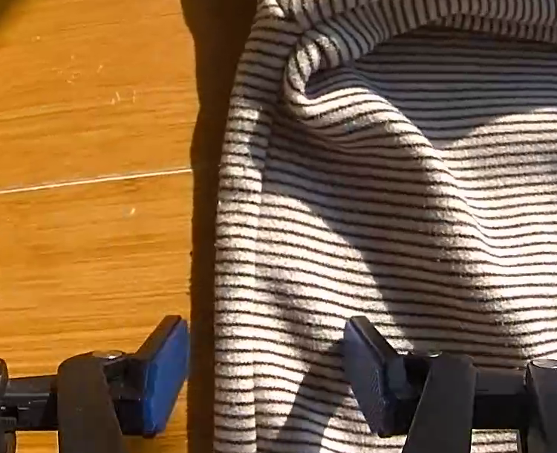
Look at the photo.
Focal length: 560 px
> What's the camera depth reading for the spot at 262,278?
15.5 cm or so.
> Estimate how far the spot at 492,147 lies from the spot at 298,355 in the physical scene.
Best guess: 9.2 cm.
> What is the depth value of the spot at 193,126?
It's roughly 19.0 cm from the lens.
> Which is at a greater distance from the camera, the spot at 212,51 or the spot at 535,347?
Probably the spot at 212,51.
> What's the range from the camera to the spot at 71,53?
About 19.2 cm from the camera.
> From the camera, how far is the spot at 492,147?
17.4 cm from the camera.
